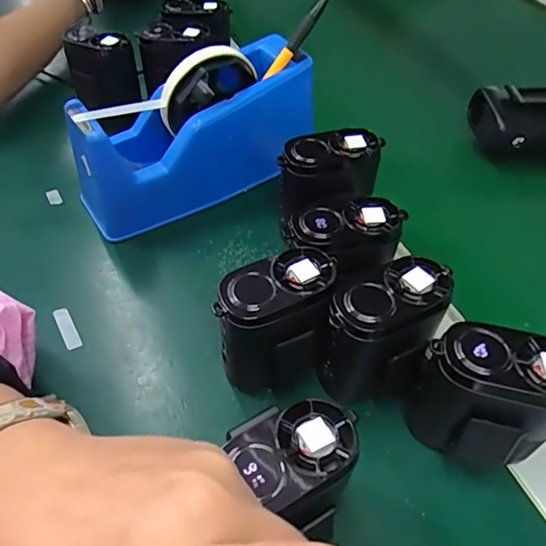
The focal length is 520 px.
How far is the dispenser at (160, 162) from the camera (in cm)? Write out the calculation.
Edge pixels: (76, 172), (313, 97)
True span: about 20.2 cm
Apparent span = sqrt((313 - 76)^2 + (172 - 97)^2) = 249 px
Depth = focal length * true span / apparent span = 520 * 20.2 / 249 = 42.2 cm
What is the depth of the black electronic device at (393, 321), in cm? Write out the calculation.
Edge pixels: (418, 256), (341, 403)
True span: about 9.6 cm
Apparent span = sqrt((418 - 341)^2 + (403 - 256)^2) = 166 px
Depth = focal length * true span / apparent span = 520 * 9.6 / 166 = 30.1 cm
